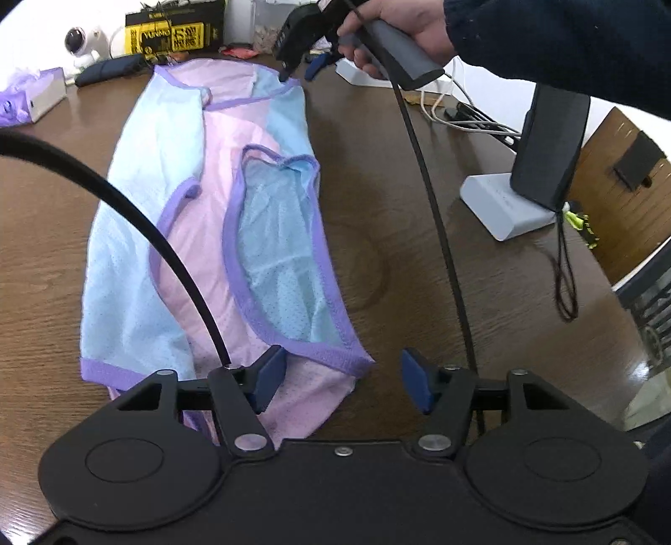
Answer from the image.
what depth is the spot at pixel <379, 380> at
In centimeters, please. Approximately 18 cm.
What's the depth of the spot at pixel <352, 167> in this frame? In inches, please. Approximately 11 in.
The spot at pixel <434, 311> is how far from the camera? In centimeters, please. Approximately 21 cm.
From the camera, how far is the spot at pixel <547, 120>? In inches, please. Approximately 9 in.
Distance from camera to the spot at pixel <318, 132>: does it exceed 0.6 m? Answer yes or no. No.
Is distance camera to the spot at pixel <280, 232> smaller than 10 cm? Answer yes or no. No.
